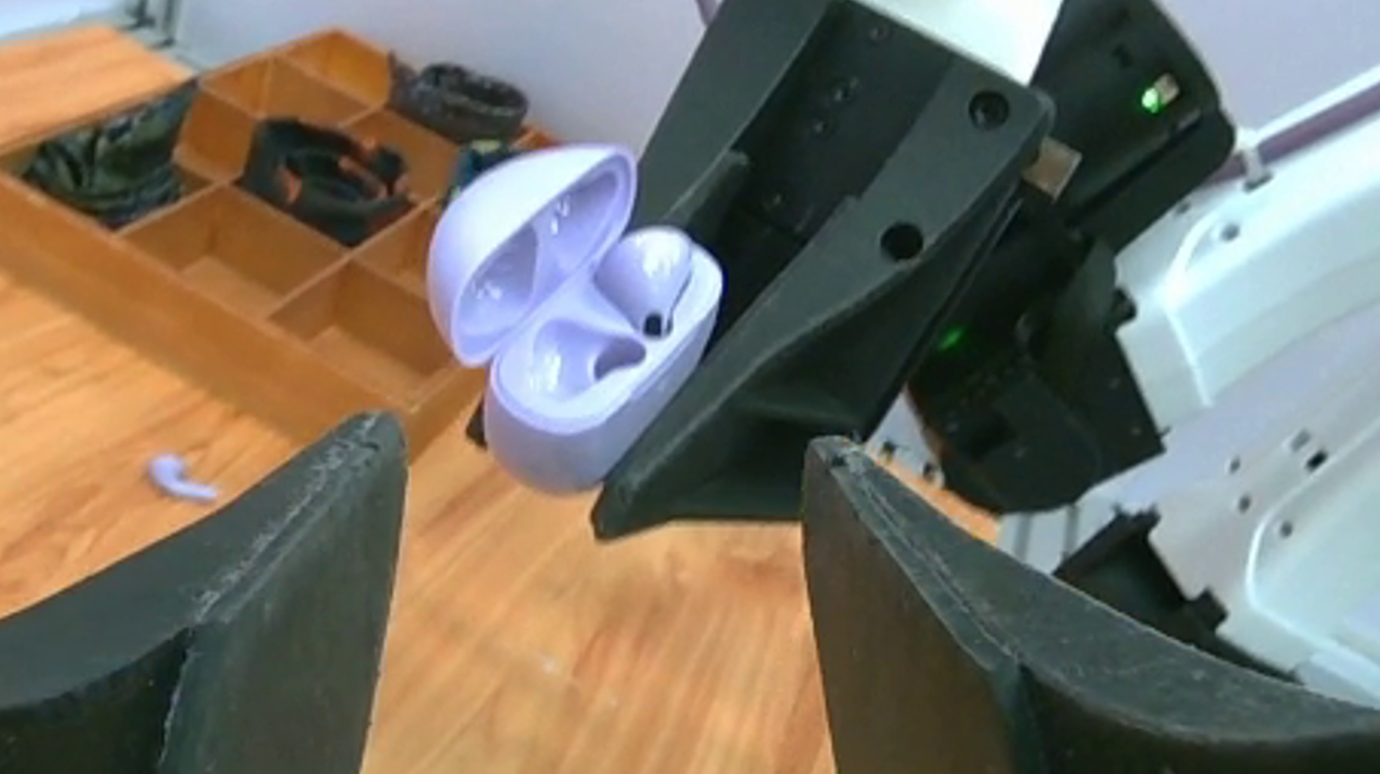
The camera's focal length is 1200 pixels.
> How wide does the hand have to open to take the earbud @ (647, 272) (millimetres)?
14 mm.
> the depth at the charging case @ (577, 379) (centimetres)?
18.3 cm.
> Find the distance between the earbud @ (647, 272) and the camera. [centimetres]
18.9 cm.
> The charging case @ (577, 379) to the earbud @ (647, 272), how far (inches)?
0.8 in.
